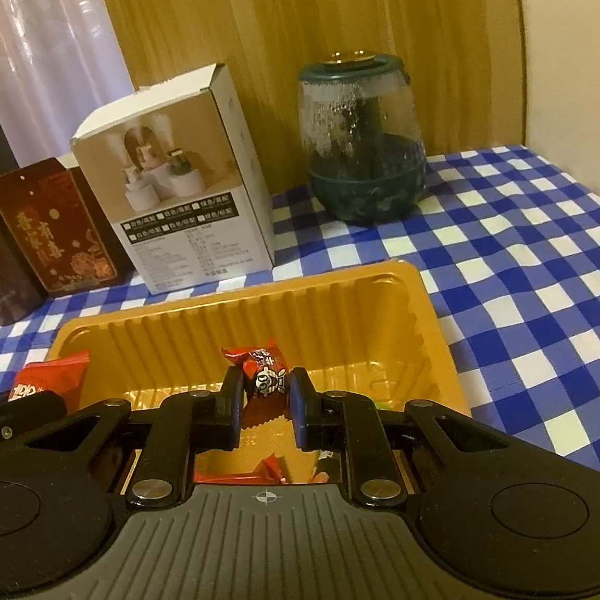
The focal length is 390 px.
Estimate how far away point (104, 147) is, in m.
0.294
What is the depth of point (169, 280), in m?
0.389
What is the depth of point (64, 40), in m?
0.986
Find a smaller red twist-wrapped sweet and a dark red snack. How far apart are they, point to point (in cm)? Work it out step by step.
Smaller red twist-wrapped sweet: pixel (265, 368), depth ≈ 13.8 cm
Dark red snack: pixel (62, 375), depth ≈ 17.0 cm
Difference across the image ≈ 10.1 cm
Depth difference = 17.0 - 13.8 = 3.2 cm
Total distance = √(difference across the image² + depth difference²) = √(10.1² + 3.2²) = 10.6 cm
